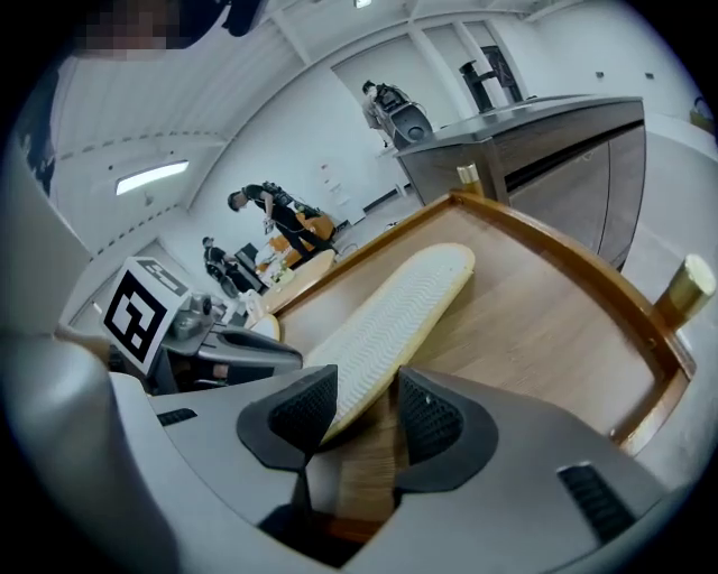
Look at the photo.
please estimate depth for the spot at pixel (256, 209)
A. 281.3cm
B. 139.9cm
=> A. 281.3cm
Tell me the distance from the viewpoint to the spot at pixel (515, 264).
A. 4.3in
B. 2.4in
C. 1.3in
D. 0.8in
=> A. 4.3in
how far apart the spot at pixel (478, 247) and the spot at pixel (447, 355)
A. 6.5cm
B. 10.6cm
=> B. 10.6cm
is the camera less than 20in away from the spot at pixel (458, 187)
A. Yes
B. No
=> A. Yes
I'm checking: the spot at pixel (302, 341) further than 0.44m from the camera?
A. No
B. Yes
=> A. No
